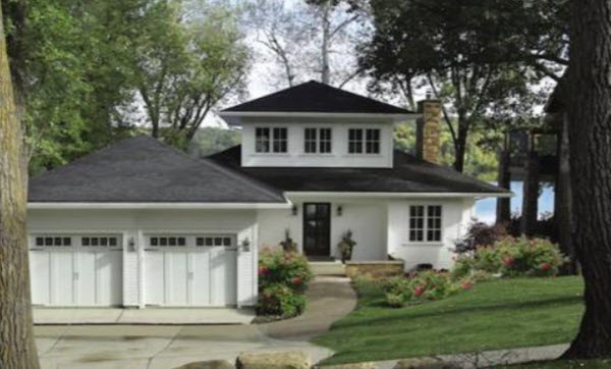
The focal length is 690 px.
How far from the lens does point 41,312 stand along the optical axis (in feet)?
57.1

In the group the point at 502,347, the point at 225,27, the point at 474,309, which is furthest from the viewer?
the point at 225,27

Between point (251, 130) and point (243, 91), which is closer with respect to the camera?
point (251, 130)

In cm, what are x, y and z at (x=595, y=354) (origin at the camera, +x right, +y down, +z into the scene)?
(298, 174, 713)

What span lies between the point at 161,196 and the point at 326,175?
843 cm

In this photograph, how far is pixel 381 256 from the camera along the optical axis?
23.5 meters

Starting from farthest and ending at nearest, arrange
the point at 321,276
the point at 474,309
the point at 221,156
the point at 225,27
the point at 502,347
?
the point at 225,27
the point at 221,156
the point at 321,276
the point at 474,309
the point at 502,347

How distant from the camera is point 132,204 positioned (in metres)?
17.2

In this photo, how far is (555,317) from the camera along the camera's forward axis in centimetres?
1245

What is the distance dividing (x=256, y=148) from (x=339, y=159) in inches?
122

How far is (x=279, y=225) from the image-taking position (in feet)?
77.6

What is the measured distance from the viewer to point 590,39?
6.95 meters

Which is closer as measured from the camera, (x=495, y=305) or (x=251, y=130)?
(x=495, y=305)

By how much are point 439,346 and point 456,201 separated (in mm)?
12658

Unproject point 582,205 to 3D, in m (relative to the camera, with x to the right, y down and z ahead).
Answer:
(2.84, 0.21, 7.09)

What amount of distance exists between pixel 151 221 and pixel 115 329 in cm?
307

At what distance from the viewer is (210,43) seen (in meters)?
44.5

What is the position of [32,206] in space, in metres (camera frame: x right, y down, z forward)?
(-6.77, 0.54, 17.17)

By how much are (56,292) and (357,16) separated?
25.7m

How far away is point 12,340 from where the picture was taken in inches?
274

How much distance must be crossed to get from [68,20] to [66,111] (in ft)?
26.8

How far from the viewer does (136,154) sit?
784 inches

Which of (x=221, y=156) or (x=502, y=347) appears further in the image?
(x=221, y=156)
